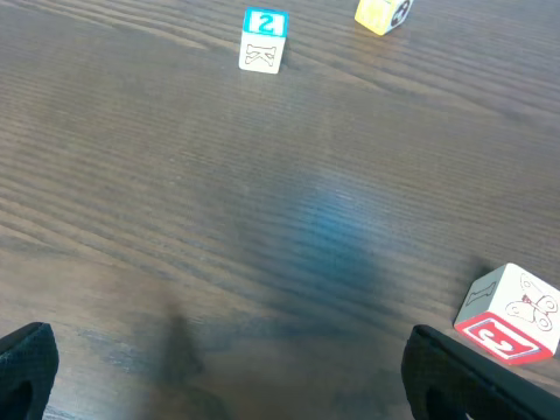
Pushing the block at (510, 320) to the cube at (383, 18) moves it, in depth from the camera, farther
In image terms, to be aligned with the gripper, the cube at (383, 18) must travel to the left.
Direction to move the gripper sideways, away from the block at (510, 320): left.
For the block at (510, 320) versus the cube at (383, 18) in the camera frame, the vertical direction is down.
